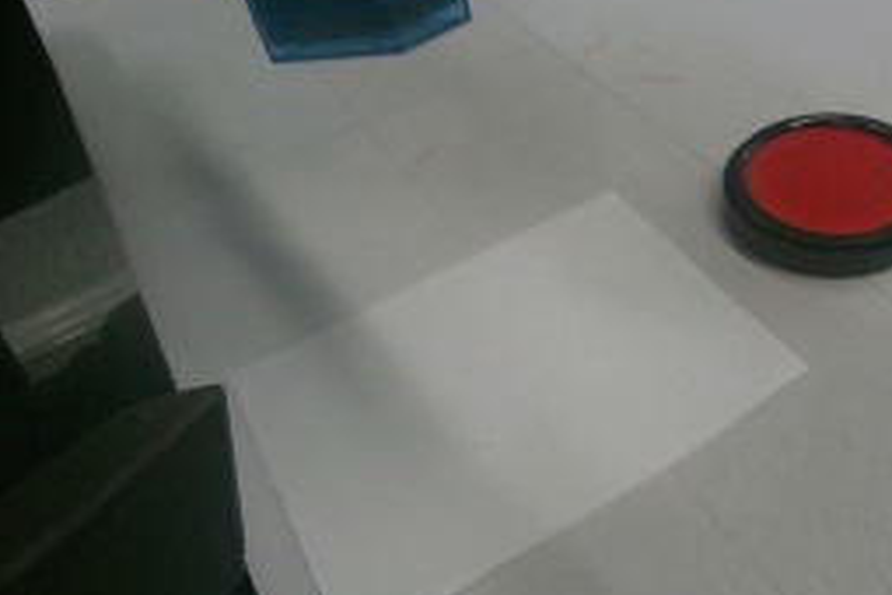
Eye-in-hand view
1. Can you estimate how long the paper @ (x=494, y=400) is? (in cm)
14.4 cm
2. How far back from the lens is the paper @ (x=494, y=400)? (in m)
0.224 m
